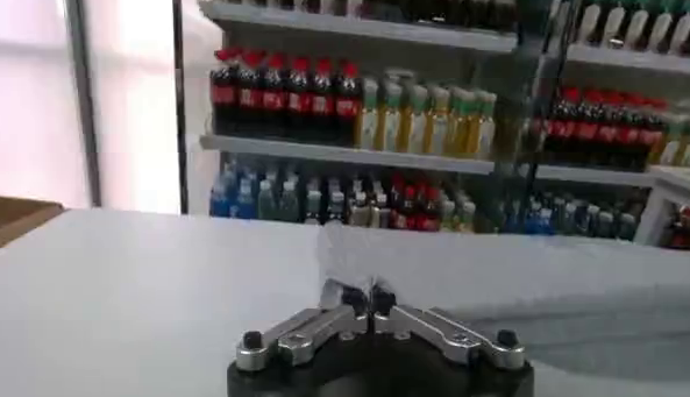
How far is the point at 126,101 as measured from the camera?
170.8 centimetres

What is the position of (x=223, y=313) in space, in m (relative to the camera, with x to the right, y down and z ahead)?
(-0.085, 0.081, 0.268)

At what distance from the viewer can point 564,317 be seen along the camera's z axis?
29.9 cm

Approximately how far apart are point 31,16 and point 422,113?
1.657 meters

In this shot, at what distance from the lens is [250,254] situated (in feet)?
1.155

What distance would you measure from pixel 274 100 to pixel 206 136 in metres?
0.224

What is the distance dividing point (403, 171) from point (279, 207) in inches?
18.25

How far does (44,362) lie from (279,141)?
94.0 cm

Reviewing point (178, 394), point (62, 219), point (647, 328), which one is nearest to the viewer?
point (178, 394)

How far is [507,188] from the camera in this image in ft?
3.758

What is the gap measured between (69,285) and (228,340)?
5.36 inches

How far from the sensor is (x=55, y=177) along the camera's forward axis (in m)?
1.804

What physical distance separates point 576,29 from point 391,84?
580 millimetres

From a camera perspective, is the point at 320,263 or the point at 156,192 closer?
the point at 320,263

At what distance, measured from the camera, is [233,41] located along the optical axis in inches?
54.14

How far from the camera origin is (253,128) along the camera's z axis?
1.156m

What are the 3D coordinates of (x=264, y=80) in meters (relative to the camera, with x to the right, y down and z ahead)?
(-0.230, -0.337, 1.103)

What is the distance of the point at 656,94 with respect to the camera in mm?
1538

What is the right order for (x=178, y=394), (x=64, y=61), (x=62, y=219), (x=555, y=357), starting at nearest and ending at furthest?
1. (x=178, y=394)
2. (x=555, y=357)
3. (x=62, y=219)
4. (x=64, y=61)

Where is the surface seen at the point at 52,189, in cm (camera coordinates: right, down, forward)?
(-139.8, -4.5, 182.1)

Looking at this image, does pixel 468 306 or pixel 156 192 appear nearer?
pixel 468 306

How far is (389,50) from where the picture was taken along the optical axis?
1405 mm

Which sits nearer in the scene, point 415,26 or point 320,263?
point 320,263
